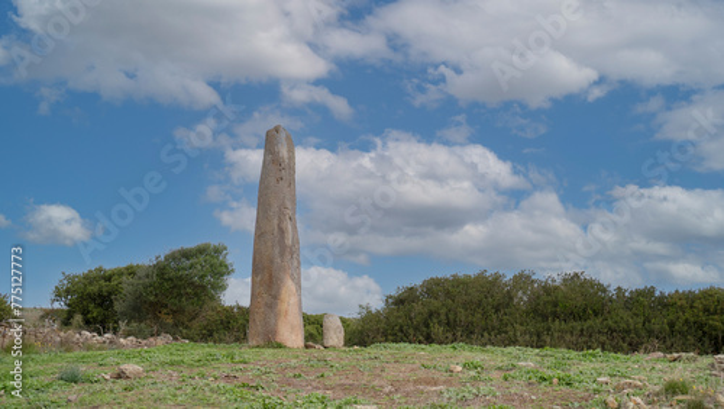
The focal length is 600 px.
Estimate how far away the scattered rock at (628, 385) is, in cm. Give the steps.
Endpoints: (615, 385), (644, 384)
Real size ~ 42.2 cm
Size in pixels = sqrt((644 - 615)**2 + (385 - 384)**2) = 29 px
Depth = focal length * real size / size in pixels = 600 * 42.2 / 29 = 873.1 cm
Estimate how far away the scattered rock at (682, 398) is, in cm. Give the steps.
Endpoints: (672, 398), (694, 397)
Real size ~ 28.4 cm
Size in pixels = sqrt((694 - 672)**2 + (398 - 397)**2) = 22 px
Depth = focal length * real size / size in pixels = 600 * 28.4 / 22 = 774.5 cm
